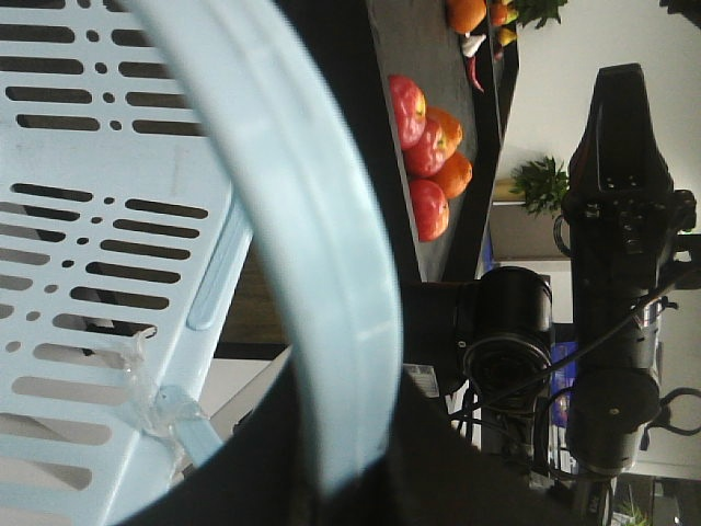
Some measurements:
(1) Where in the image can you see a smooth curved handle? Format: JSON
Solution: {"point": [329, 274]}
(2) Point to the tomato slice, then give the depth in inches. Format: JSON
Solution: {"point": null, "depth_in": null}
(3) Pick the nearer of the point at (68, 147) and the point at (264, 181). Format: JSON
Solution: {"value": "point at (264, 181)"}
